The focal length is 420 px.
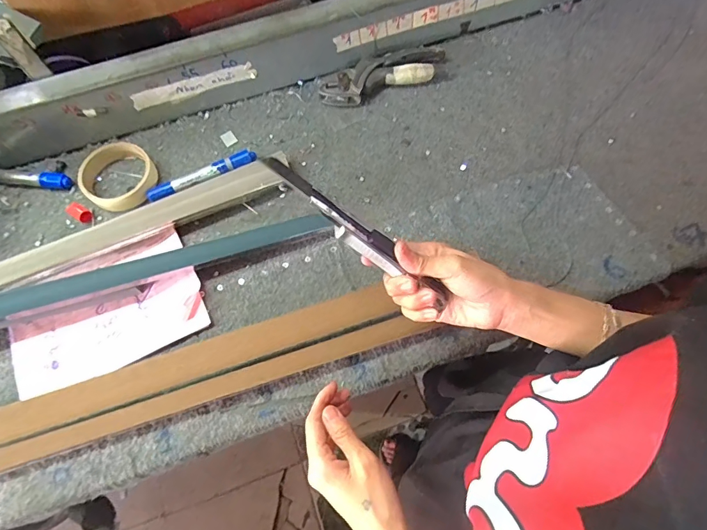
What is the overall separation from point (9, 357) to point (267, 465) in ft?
3.298

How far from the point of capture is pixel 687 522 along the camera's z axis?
0.577 ft

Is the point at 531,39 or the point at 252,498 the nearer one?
the point at 531,39

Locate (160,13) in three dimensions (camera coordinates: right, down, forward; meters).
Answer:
(-0.240, -0.312, 0.524)

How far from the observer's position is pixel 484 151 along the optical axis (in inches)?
21.10

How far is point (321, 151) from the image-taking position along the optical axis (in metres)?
0.538

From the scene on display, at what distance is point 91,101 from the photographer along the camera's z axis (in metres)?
0.497

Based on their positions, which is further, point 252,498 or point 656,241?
point 252,498

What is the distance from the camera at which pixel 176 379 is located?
1.369ft

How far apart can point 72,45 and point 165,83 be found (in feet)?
0.433

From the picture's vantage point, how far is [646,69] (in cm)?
57.5

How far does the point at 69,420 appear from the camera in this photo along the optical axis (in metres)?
0.404

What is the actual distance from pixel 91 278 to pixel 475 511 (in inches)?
17.65

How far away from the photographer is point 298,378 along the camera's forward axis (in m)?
0.431

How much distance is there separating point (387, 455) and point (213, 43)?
3.596ft

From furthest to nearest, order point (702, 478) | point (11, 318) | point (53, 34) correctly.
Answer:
1. point (53, 34)
2. point (11, 318)
3. point (702, 478)

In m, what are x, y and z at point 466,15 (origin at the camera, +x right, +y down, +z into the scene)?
(0.157, -0.347, 0.587)

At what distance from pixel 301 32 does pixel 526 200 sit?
1.127 feet

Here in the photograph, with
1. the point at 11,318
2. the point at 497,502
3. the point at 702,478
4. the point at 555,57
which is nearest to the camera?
the point at 702,478

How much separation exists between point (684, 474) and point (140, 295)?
0.479m

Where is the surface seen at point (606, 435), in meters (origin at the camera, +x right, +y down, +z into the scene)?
(0.135, 0.091, 0.225)

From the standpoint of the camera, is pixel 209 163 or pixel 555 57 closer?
pixel 209 163

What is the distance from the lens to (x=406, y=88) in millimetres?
572
